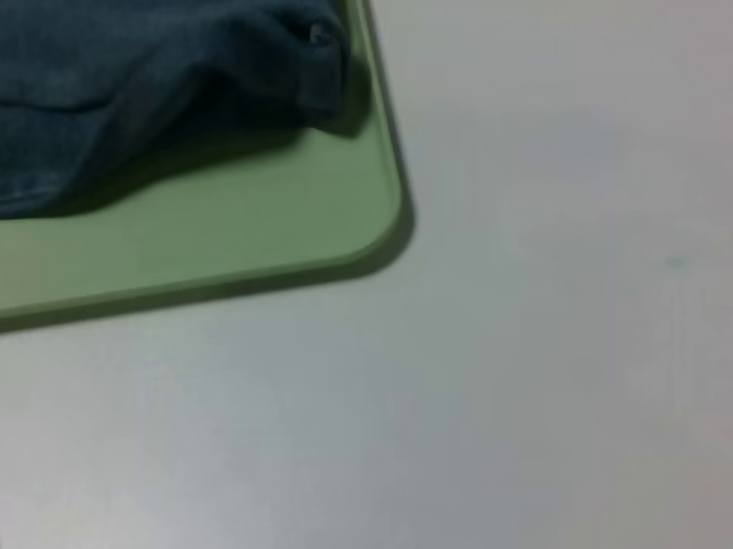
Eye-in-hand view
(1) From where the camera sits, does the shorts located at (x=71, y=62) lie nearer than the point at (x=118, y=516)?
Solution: no
